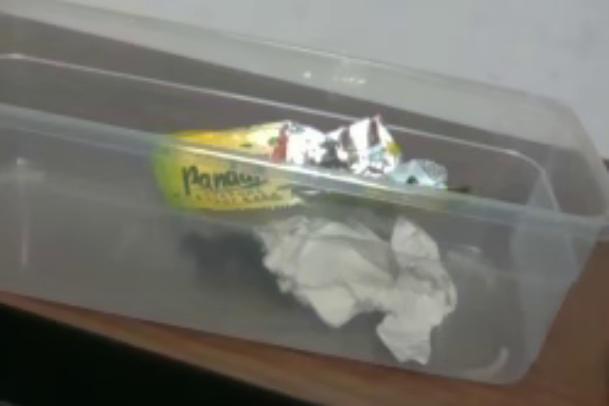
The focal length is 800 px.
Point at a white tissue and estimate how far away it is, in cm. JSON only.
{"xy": [353, 275], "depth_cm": 33.1}
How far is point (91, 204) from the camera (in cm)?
32.4
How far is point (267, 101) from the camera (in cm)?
42.6
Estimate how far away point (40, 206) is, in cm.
32.9
